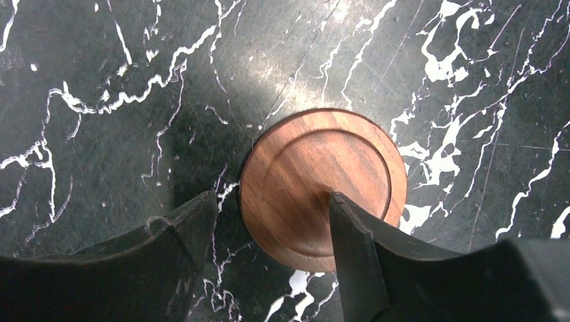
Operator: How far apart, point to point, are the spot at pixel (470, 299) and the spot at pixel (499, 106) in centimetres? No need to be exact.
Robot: 16 cm
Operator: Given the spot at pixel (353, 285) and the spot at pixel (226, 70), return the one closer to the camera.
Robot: the spot at pixel (353, 285)
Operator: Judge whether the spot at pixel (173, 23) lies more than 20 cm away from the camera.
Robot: no
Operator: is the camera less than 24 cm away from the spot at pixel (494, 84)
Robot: yes
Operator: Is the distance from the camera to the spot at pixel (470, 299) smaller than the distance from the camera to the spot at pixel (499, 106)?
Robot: yes
